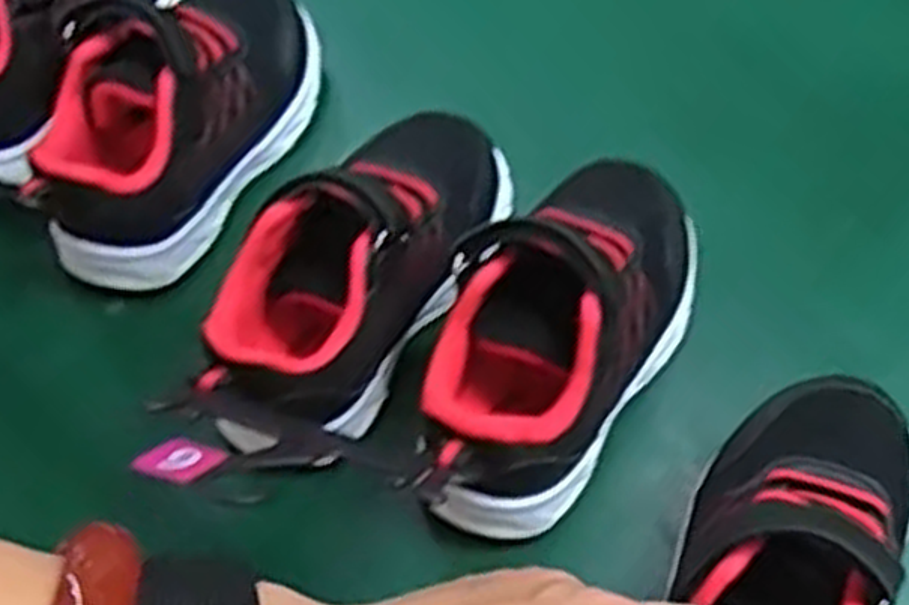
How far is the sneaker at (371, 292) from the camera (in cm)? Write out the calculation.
Opposite edges: (449, 113), (260, 402)
Physical span across the line of sight ≈ 12.3 cm
Apparent span = √((449 − 260)² + (402 − 113)²) = 345 px
Focal length ≈ 1140 px
Distance from the camera = focal length × physical span ÷ apparent span = 1140 × 12.3 ÷ 345 = 40.6 cm
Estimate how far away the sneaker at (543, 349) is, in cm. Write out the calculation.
Opposite edges: (654, 170), (429, 511)
Physical span across the line of sight ≈ 14.2 cm
Apparent span = √((654 − 429)² + (511 − 170)²) = 409 px
Distance from the camera = focal length × physical span ÷ apparent span = 1140 × 14.2 ÷ 409 = 39.6 cm
